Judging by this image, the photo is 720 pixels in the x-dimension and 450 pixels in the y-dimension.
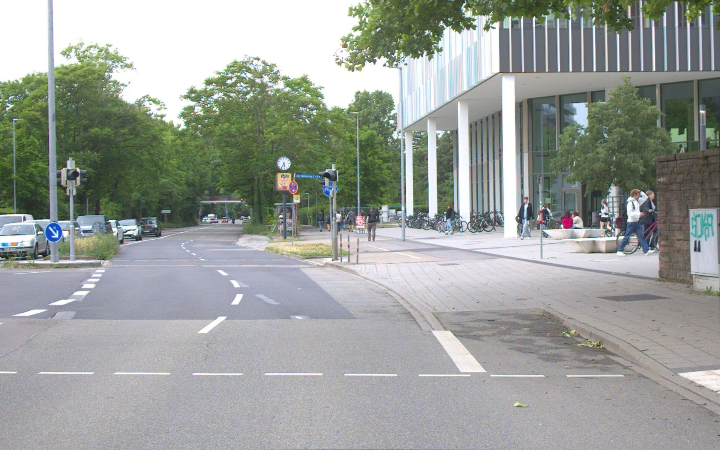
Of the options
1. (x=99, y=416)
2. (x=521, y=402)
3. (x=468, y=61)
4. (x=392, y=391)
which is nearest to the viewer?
(x=99, y=416)

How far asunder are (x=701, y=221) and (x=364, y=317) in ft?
20.0

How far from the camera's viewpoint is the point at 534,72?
6392 cm

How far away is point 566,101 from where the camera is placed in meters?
76.1

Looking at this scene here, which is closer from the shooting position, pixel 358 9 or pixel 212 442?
pixel 212 442

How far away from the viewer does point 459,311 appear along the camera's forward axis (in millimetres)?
20078

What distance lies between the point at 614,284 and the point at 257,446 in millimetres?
16764

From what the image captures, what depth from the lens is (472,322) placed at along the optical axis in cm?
1804

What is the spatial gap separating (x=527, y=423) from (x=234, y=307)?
1232 cm

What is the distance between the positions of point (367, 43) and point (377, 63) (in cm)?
35

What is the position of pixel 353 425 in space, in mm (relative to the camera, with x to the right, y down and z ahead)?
(-28, 1454, 9158)

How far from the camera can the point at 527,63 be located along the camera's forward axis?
6338cm

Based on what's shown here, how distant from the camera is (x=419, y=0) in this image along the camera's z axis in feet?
59.5

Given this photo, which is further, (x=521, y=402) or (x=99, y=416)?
(x=521, y=402)

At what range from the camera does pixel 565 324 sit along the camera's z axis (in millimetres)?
17780

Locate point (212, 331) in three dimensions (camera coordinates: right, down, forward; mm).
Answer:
(-1866, 1413, 16453)

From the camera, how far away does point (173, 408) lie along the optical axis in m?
10.1

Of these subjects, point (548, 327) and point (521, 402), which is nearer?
point (521, 402)

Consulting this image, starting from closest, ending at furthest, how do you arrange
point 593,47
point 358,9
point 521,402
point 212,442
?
point 212,442 < point 521,402 < point 358,9 < point 593,47

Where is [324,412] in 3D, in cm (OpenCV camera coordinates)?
(-25, 146, 984)

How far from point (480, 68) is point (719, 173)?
49.4 metres

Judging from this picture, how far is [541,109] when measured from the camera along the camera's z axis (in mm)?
78364

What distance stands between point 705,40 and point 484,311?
47.9 metres
